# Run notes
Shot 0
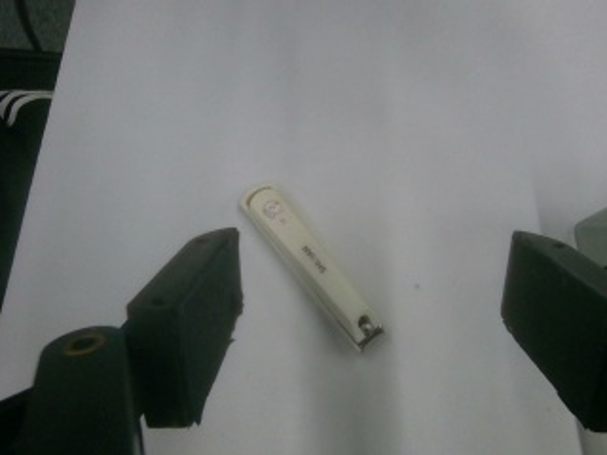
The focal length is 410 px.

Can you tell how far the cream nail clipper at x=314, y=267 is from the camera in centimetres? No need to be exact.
It's about 15 cm away.
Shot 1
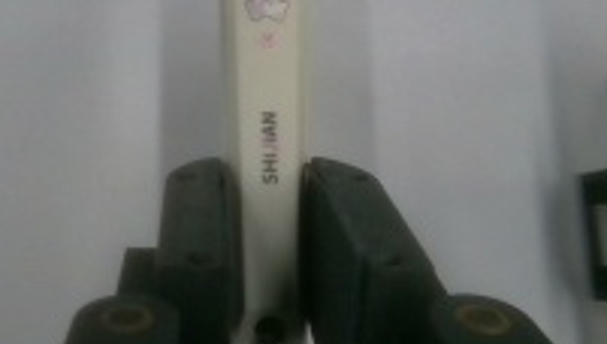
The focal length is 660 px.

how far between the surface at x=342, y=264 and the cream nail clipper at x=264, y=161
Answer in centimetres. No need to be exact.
Straight line: 2 cm.
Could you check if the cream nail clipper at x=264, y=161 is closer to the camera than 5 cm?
no
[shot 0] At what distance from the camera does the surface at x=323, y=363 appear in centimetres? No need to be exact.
The depth is 14 cm.
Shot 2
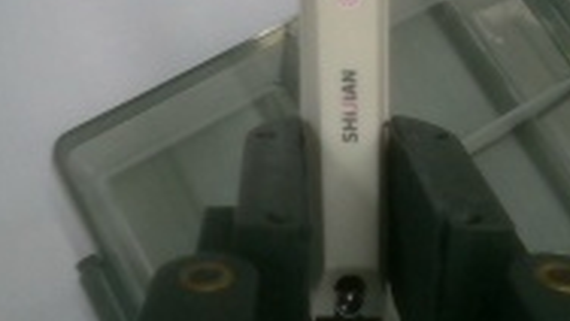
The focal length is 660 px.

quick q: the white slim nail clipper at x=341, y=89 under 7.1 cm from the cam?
no
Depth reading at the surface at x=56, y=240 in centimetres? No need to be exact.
It's roughly 19 cm from the lens.
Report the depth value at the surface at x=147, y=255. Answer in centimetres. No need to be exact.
Maybe 19 cm.
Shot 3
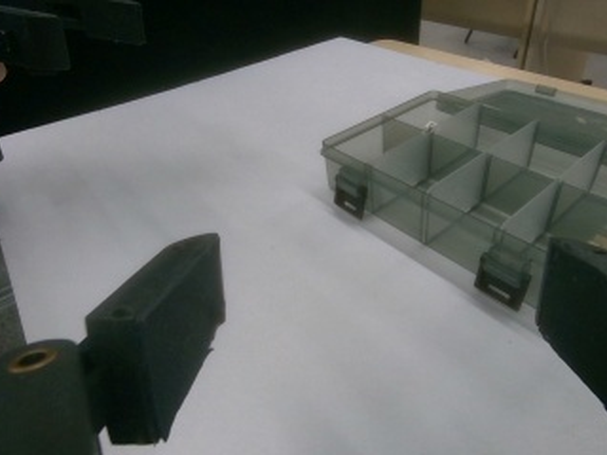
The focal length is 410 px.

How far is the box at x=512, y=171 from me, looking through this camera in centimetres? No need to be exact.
That's 25 cm.
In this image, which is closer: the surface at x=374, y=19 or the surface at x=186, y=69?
Pretty sure it's the surface at x=186, y=69.
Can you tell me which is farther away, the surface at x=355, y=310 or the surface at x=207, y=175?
That would be the surface at x=207, y=175.
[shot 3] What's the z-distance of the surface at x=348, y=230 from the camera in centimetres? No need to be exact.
28 cm, roughly.
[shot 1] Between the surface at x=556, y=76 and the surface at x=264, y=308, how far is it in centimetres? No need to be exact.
I'd say 10 cm.
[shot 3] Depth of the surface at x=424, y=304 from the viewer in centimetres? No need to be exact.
Roughly 22 cm.
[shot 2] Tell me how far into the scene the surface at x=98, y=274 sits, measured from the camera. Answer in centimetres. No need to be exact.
Around 19 cm.
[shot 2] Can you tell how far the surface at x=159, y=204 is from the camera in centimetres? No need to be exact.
Around 19 cm.
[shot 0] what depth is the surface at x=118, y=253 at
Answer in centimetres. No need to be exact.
15 cm, roughly.
